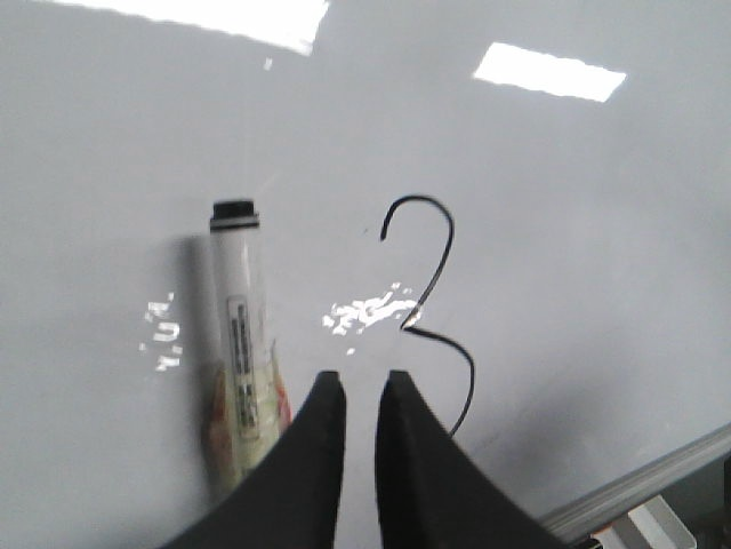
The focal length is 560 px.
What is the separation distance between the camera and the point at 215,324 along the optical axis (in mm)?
185

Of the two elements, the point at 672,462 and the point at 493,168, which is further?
the point at 672,462

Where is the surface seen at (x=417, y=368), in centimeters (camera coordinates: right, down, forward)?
(2.1, 4.9, 23.4)

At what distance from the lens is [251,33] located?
7.53 inches

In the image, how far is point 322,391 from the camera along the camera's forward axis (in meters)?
0.102

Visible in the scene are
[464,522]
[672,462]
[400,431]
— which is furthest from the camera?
[672,462]

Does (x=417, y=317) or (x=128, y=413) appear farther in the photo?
(x=417, y=317)

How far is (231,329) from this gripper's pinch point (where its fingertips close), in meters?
0.066

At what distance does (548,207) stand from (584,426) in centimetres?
12.1

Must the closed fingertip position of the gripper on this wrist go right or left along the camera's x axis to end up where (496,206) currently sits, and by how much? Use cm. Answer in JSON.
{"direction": "right", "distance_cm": 6.1}

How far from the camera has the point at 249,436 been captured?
6.64 inches

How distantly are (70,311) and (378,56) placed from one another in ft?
0.467

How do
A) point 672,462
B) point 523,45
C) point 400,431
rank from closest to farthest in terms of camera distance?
point 400,431 < point 523,45 < point 672,462

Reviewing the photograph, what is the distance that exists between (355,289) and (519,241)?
99 millimetres

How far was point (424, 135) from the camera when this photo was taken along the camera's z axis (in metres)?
0.235

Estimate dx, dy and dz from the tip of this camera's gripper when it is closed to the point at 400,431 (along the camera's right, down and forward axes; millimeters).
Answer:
(6, -5, -28)

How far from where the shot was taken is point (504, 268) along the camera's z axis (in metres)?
0.267

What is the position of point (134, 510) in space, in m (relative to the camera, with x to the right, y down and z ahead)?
(-0.068, 0.076, 0.168)

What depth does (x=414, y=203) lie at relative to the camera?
0.232 m

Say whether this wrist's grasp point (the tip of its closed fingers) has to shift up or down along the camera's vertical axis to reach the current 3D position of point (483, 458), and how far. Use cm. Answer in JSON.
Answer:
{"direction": "down", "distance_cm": 6.1}

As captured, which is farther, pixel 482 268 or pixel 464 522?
pixel 482 268

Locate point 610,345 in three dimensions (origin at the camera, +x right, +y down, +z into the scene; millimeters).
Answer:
(142, 55, 329)

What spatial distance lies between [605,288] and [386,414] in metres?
0.267

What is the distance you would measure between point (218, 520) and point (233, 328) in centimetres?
10.6

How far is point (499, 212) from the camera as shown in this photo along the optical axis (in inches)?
10.41

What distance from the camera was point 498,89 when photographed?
0.870ft

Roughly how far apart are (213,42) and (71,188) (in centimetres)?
6.4
